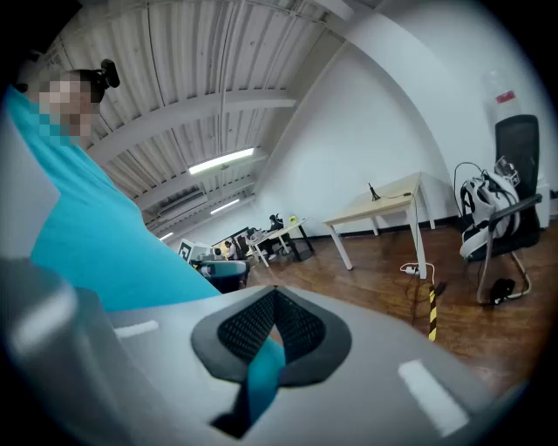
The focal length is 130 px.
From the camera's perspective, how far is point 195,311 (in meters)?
0.059

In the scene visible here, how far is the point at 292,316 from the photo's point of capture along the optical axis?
0.080 meters

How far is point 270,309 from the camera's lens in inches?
3.69

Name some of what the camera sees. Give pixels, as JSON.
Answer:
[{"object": "lamp", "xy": [374, 192]}]

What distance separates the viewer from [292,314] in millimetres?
80

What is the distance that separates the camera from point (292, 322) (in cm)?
8.0

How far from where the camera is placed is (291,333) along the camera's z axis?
0.268 ft

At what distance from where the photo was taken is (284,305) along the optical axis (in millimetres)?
88
